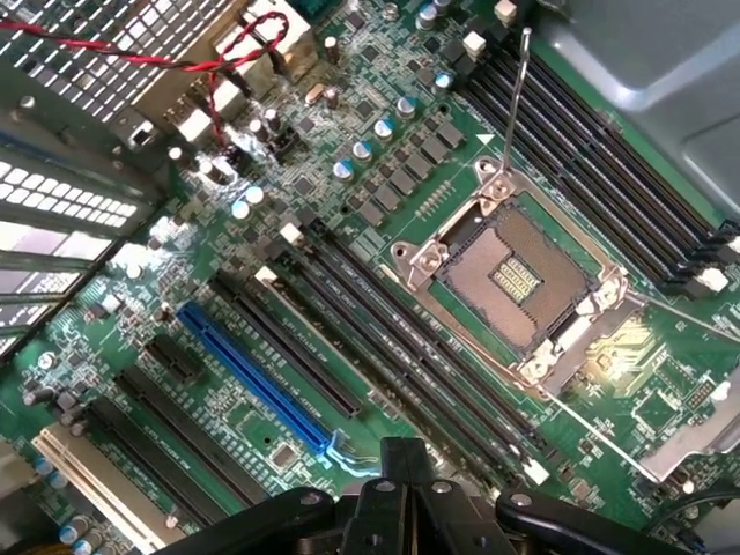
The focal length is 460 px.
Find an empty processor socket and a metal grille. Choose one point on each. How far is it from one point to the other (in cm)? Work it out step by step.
Empty processor socket: pixel (519, 278), depth ≈ 21.5 cm
Metal grille: pixel (69, 69), depth ≈ 14.5 cm
Gap in the image plane ≈ 18.0 cm
Depth gap = 21.5 - 14.5 = 7.0 cm
Distance = sqrt(gap in the image plane^2 + depth gap^2) = sqrt(18.0^2 + 7.0^2) = 19.3 cm
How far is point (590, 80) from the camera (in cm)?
21.5
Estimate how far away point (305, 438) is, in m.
0.205
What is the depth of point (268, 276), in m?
0.193
